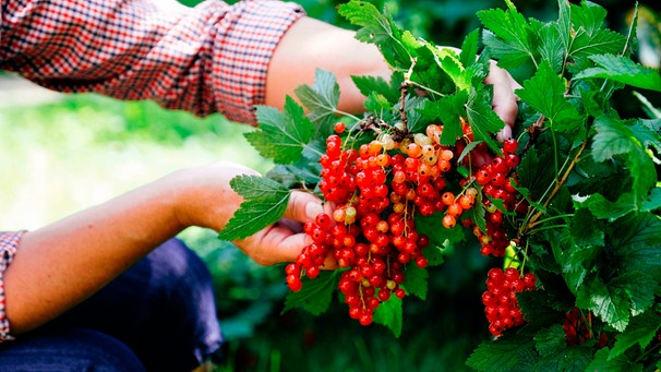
> What's the distance to the green leaf at pixel column 627, row 145 from the camera position? In metres, please.
1.17
> Which is the more distant of the spot at pixel column 475, row 200 and the spot at pixel column 159, row 212?
spot at pixel column 159, row 212
> Estimate depth: the spot at pixel column 397, row 236. In metres, please.
1.41
> What depth does the camera see the spot at pixel column 381, row 134 at? In metres, please.
1.41
> What is the direct line distance between the green leaf at pixel column 627, row 145 and the spot at pixel column 159, row 212? In metres, please.
0.77
> how far is the spot at pixel column 397, row 236 from the spot at pixel column 475, row 200 in real life
In metres, please.
0.10
